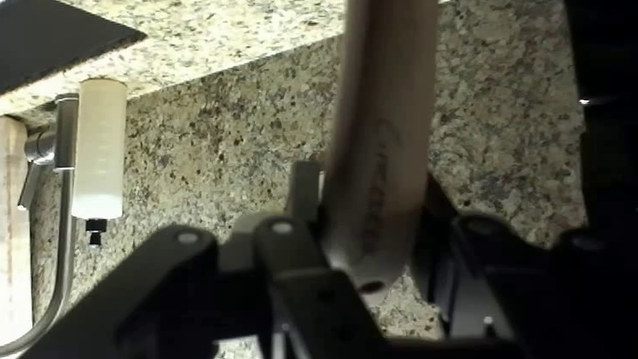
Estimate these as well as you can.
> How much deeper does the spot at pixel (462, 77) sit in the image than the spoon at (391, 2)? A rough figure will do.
46cm.
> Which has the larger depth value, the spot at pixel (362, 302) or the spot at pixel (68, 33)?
The spot at pixel (68, 33).
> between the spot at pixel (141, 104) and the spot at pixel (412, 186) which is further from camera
The spot at pixel (141, 104).
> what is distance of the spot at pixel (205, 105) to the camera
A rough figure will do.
78cm.
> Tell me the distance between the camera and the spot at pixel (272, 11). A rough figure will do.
61cm.
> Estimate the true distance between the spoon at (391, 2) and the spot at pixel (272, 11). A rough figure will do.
50cm.
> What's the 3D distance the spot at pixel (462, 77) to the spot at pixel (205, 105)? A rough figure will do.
33cm.
